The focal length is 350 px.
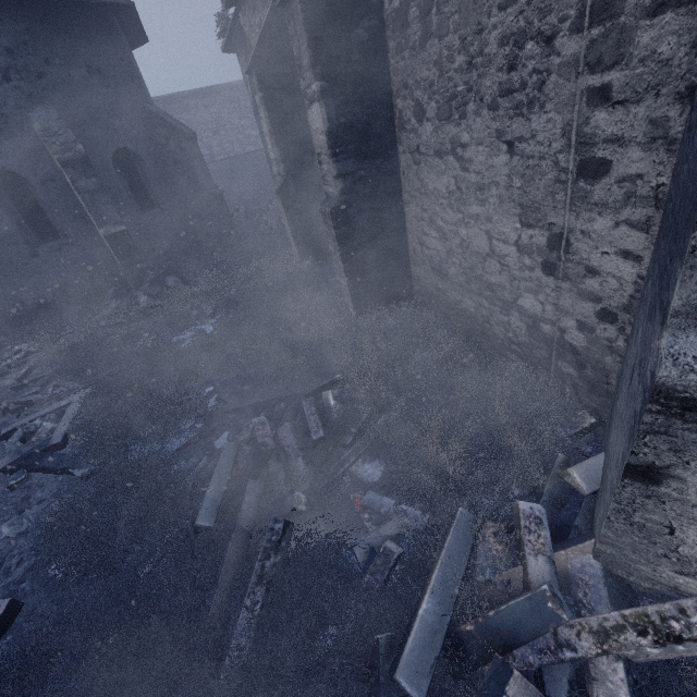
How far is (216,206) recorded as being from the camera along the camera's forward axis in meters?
12.3

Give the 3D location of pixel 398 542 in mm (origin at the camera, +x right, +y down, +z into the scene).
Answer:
(451, 1768, 3170)

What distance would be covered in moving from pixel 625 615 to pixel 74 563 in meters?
4.53

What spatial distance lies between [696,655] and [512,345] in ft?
10.1

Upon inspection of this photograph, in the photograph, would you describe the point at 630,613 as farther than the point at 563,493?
No

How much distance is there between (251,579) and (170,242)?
39.5 ft

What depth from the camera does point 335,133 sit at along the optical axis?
4.87m

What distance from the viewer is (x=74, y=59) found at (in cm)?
927

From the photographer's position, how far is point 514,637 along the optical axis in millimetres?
2158

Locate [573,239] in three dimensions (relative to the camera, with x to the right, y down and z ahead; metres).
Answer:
(2.04, -0.99, 3.16)

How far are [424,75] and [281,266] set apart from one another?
6.27 meters

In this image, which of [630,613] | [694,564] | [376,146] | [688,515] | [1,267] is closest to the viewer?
[688,515]

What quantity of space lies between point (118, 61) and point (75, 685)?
14.0 meters

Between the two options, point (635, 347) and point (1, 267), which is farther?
point (1, 267)

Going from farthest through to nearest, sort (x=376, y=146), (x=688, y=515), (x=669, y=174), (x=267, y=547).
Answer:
(x=376, y=146) > (x=267, y=547) > (x=669, y=174) > (x=688, y=515)

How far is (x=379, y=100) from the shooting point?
4879 mm

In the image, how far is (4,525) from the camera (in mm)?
4195

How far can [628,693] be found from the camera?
196 centimetres

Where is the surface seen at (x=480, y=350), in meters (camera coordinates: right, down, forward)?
(1.97, 0.02, 5.18)

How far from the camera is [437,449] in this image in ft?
11.7

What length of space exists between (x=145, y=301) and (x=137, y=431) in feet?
19.3

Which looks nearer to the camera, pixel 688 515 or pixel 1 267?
pixel 688 515

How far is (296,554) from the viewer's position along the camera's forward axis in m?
3.20
